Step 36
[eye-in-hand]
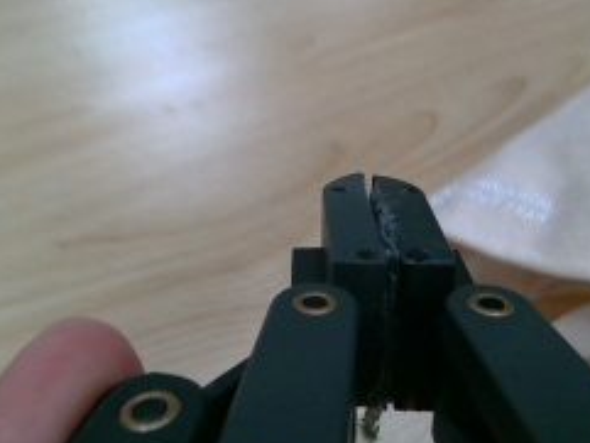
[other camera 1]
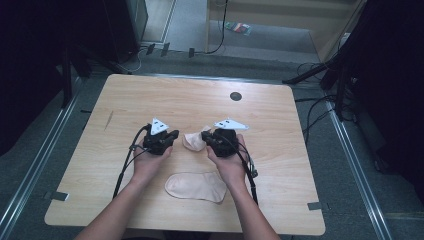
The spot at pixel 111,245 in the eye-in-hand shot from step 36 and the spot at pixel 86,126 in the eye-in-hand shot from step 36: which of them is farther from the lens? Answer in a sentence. Out of the spot at pixel 111,245 in the eye-in-hand shot from step 36 and the spot at pixel 86,126 in the eye-in-hand shot from step 36, the one further from the camera is the spot at pixel 86,126 in the eye-in-hand shot from step 36.
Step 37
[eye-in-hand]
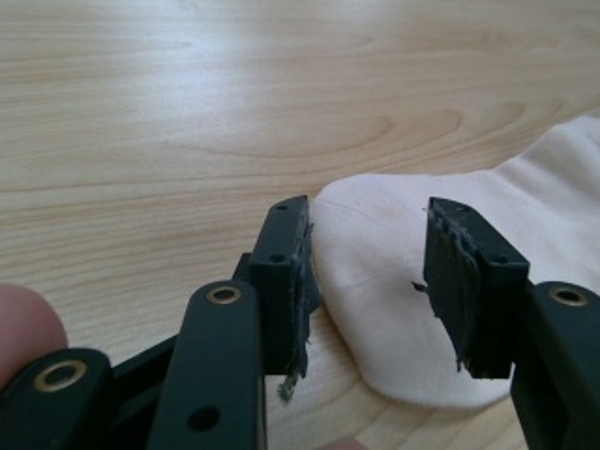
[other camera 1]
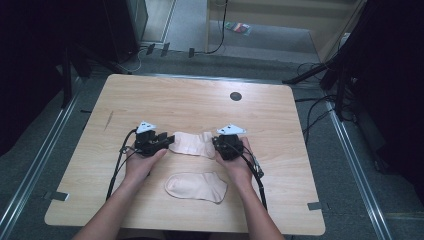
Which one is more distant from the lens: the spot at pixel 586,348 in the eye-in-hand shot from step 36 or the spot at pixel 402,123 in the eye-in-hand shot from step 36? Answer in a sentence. Between the spot at pixel 586,348 in the eye-in-hand shot from step 36 and the spot at pixel 402,123 in the eye-in-hand shot from step 36, the more distant from the lens is the spot at pixel 402,123 in the eye-in-hand shot from step 36.
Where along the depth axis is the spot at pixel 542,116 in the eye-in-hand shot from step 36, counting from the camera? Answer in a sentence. The camera is separated from the spot at pixel 542,116 in the eye-in-hand shot from step 36 by 20.8cm.
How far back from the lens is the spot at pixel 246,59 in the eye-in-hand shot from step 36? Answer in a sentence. The depth of the spot at pixel 246,59 in the eye-in-hand shot from step 36 is 22.1cm.
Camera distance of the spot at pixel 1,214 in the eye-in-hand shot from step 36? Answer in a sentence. The distance between the lens and the spot at pixel 1,214 in the eye-in-hand shot from step 36 is 16.8cm.
